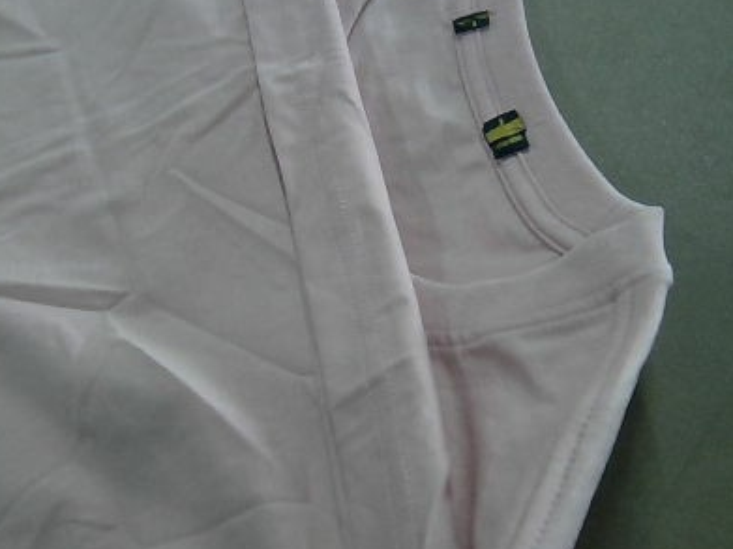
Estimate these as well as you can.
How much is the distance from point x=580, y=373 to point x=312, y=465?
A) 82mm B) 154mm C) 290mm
A
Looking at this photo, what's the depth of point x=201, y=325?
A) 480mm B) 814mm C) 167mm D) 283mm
D
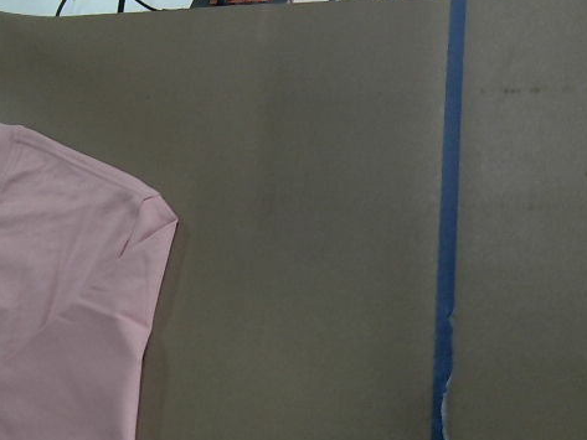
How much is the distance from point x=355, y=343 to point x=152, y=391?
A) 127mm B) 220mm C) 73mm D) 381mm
A
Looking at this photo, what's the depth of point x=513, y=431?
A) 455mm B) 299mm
B
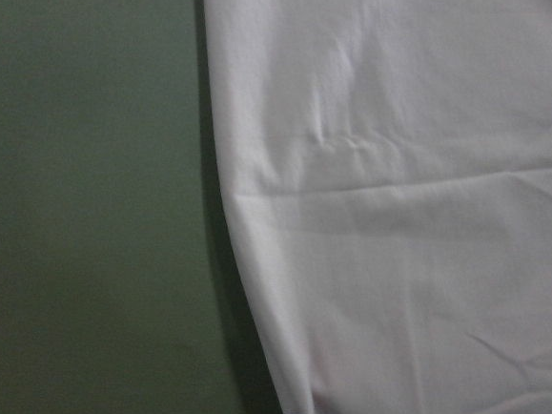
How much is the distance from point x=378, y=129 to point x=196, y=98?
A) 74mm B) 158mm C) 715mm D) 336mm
A
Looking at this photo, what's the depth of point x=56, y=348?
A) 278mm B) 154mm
B
